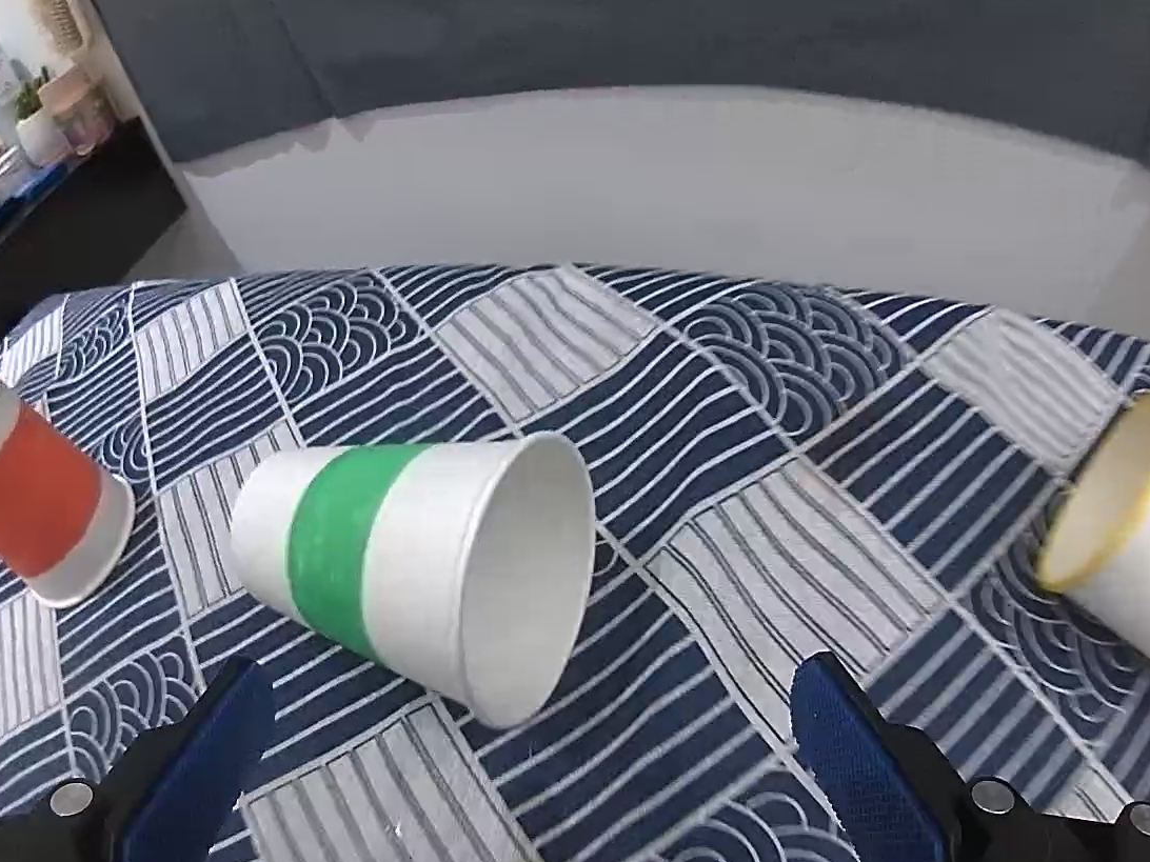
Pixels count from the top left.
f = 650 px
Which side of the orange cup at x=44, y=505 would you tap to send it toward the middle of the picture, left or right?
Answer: Left
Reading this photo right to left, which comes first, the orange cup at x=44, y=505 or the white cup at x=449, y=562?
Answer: The white cup
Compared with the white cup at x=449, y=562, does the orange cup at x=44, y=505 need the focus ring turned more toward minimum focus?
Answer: No
